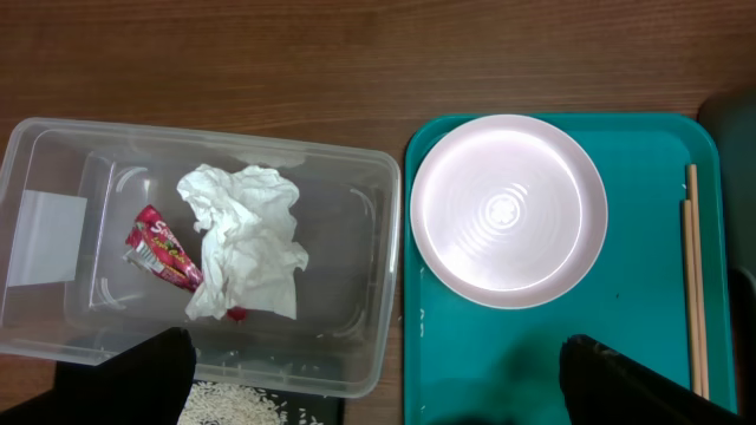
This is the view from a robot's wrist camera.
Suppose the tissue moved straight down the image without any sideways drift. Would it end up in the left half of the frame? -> yes
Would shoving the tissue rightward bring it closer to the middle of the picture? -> yes
